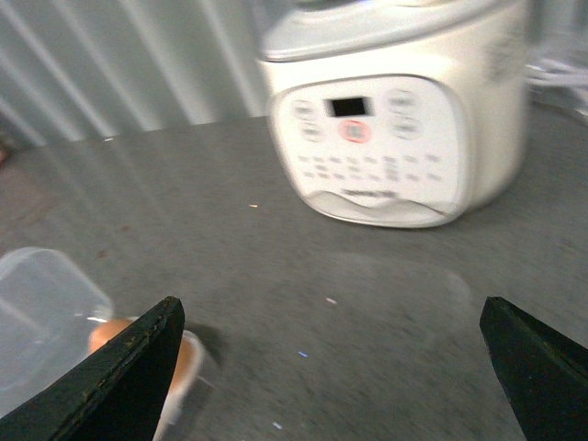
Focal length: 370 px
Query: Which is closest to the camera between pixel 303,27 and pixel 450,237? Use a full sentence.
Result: Of pixel 303,27 and pixel 450,237, the one in front from the camera's view is pixel 303,27.
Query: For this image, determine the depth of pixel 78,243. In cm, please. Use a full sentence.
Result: The z-distance from the camera to pixel 78,243 is 52.2 centimetres.
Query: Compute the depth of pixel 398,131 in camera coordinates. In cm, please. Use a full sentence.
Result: The camera's distance to pixel 398,131 comes out to 25.3 centimetres.
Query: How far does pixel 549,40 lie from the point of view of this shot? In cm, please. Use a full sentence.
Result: The camera depth at pixel 549,40 is 38.9 centimetres.
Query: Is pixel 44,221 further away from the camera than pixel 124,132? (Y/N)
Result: N
